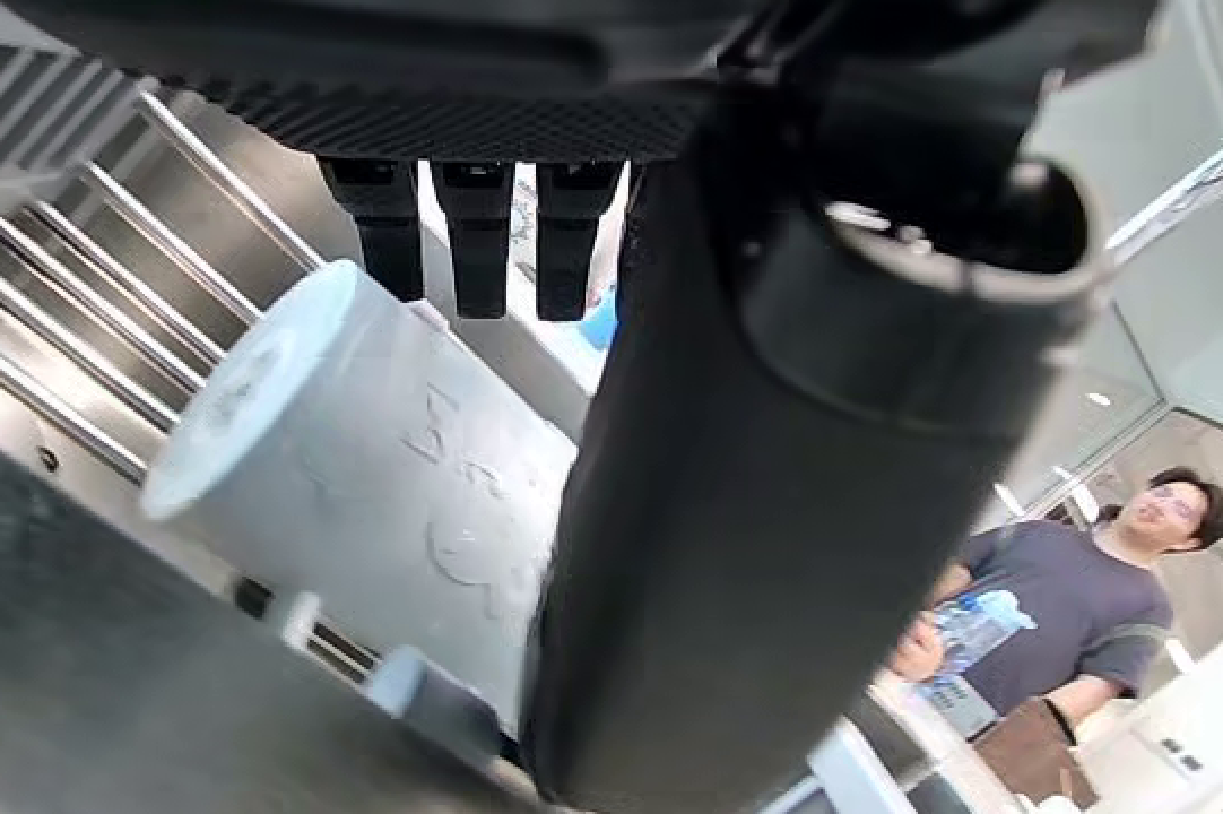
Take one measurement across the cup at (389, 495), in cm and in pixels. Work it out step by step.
Physical size ≈ 5.5 cm
Opposite edges: (323, 610), (472, 354)
Apparent size = √((472 − 323)² + (610 − 354)²) = 296 px
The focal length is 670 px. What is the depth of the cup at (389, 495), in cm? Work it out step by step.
Distance = focal length × physical size ÷ apparent size = 670 × 5.5 ÷ 296 = 12.4 cm
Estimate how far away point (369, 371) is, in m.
0.119
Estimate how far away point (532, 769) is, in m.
0.091
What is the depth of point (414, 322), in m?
0.131
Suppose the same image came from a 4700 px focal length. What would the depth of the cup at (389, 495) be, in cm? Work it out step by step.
Distance = focal length × physical size ÷ apparent size = 4700 × 5.5 ÷ 296 = 87.3 cm
